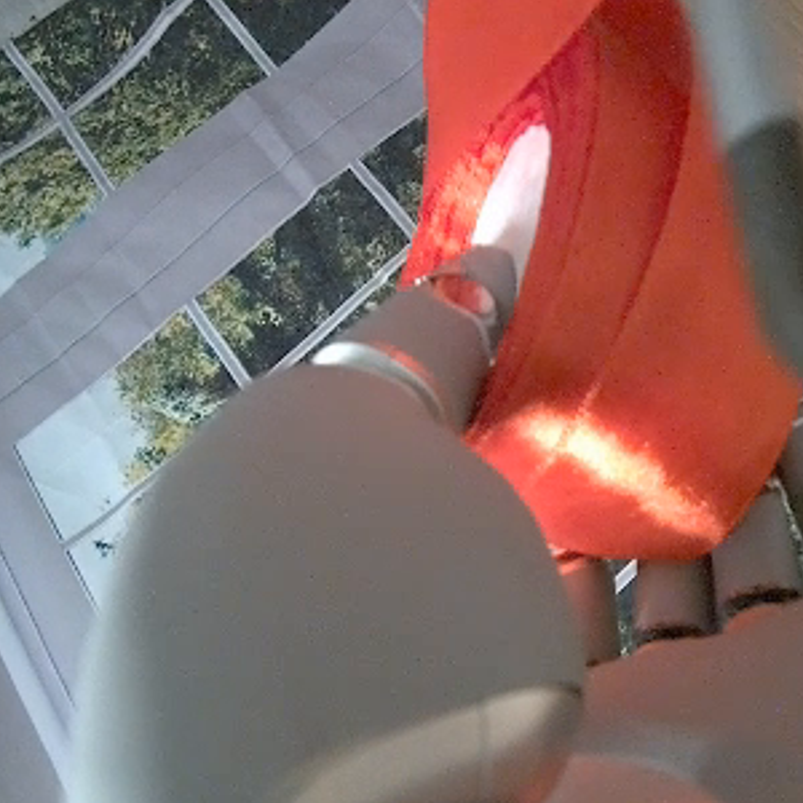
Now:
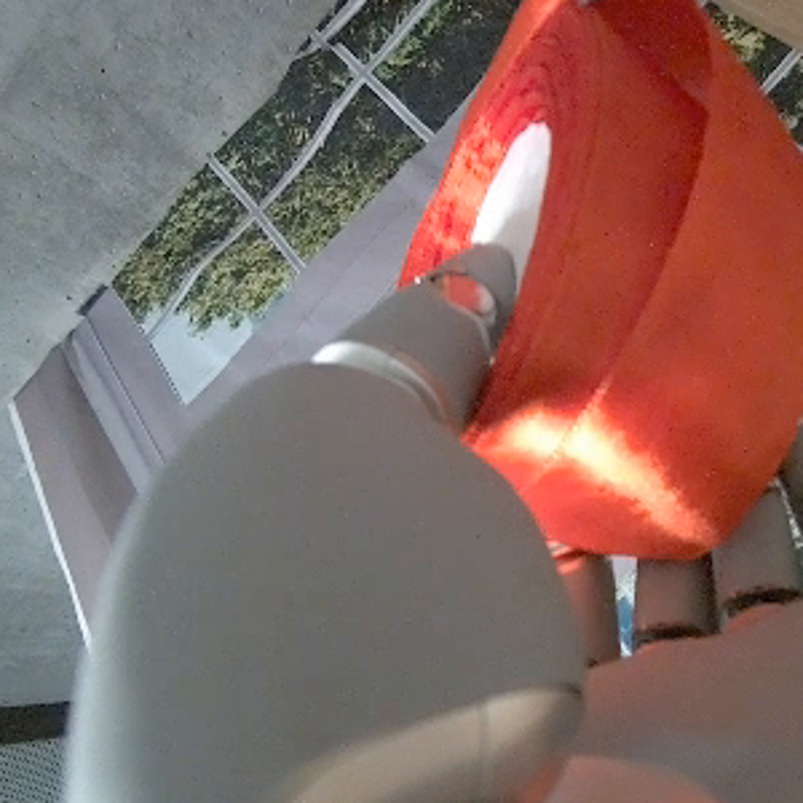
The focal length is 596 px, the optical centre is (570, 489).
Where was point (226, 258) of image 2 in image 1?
[18, 164]
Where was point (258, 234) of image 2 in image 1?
[60, 143]
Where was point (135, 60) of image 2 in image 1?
out of view
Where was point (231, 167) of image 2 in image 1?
[33, 59]
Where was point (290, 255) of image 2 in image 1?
[97, 174]
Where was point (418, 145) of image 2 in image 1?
[259, 77]
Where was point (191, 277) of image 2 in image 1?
out of view
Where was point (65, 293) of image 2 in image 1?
out of view
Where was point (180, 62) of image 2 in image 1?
out of view
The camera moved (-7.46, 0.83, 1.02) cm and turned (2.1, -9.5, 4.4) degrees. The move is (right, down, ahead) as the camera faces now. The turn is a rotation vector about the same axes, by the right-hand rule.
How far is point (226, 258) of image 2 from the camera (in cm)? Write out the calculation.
Match in image 1: (18, 164)
Lens distortion: small, but non-square pixels can throw off triangulation
Estimated depth ≈ 71.3 cm
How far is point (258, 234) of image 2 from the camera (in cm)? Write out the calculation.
Match in image 1: (60, 143)
Lens distortion: small, but non-square pixels can throw off triangulation
Estimated depth ≈ 70.5 cm
